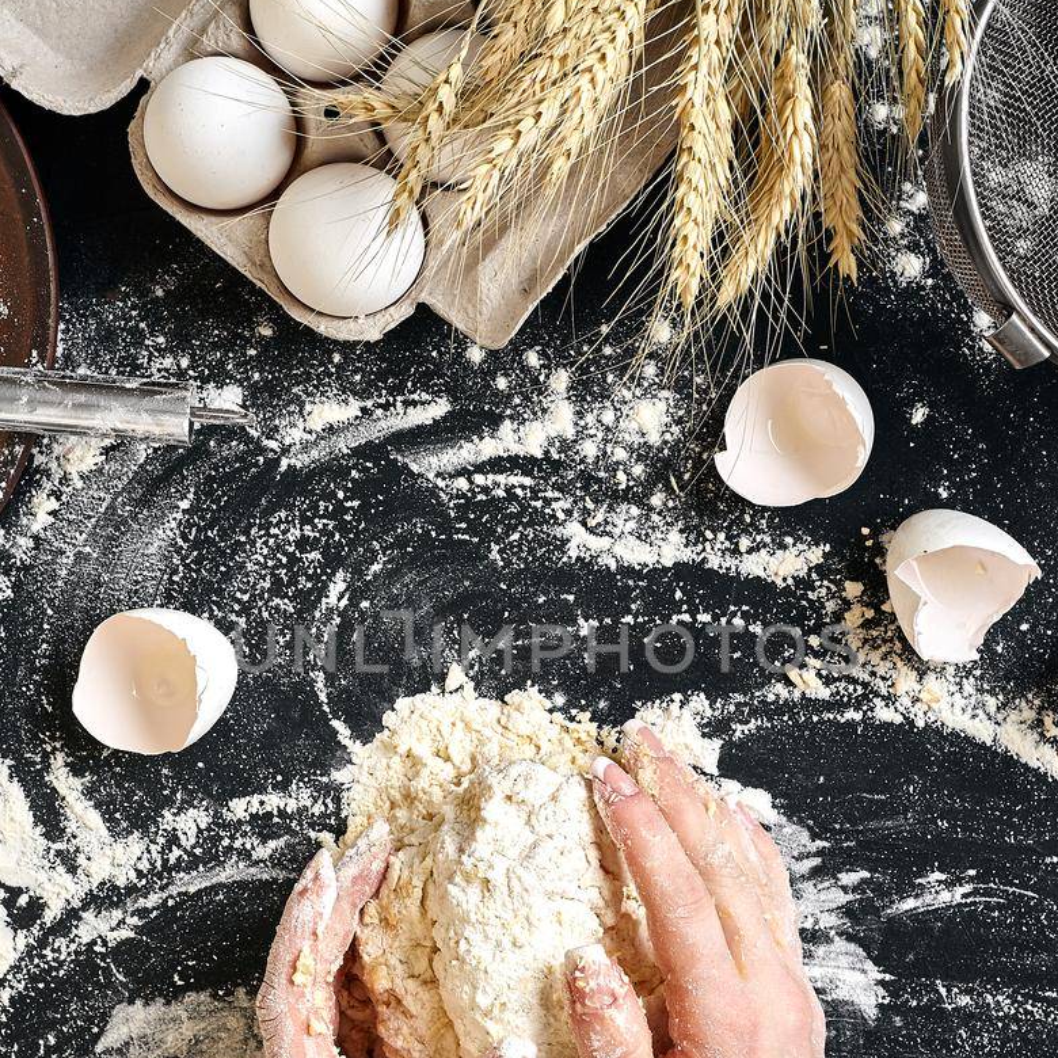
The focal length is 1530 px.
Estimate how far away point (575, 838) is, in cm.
42.6
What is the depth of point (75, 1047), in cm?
48.1
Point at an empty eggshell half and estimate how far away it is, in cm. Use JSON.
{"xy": [153, 681], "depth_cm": 47.4}
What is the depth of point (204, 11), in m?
0.433
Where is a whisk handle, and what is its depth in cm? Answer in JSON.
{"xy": [41, 399], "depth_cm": 43.0}
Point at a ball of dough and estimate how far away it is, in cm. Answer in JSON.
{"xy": [498, 935], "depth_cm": 41.1}
